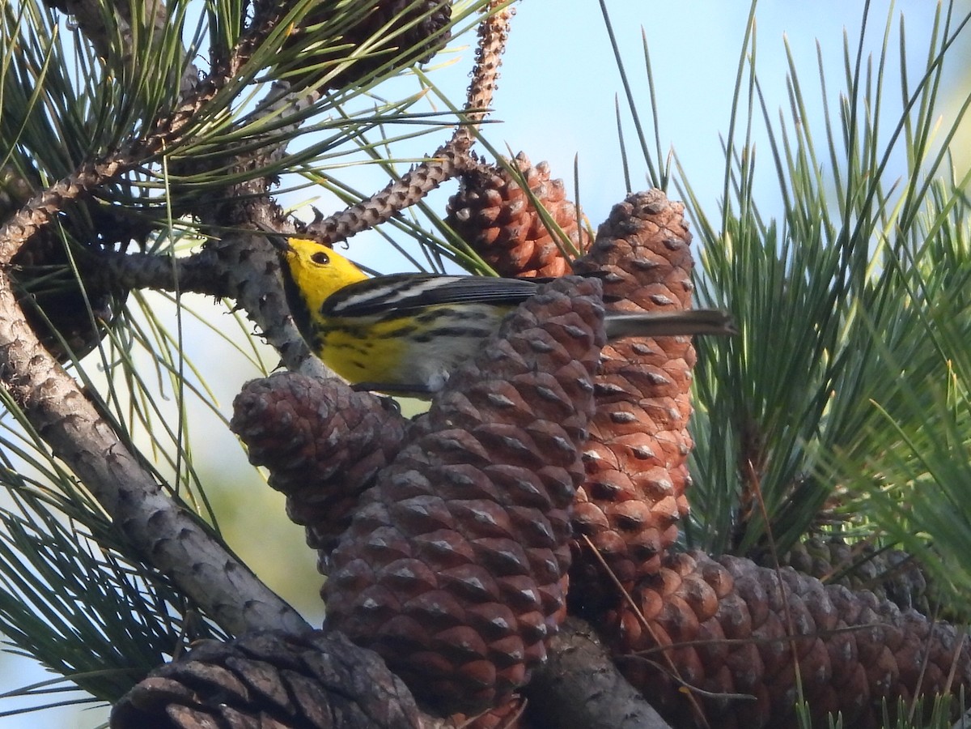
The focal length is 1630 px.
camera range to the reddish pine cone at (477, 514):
16.3 inches.
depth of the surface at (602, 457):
17.5 inches.
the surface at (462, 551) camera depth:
16.2 inches.
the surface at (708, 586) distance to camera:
17.2 inches.
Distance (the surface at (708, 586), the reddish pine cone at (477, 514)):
2.7 inches.
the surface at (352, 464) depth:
17.3 inches.
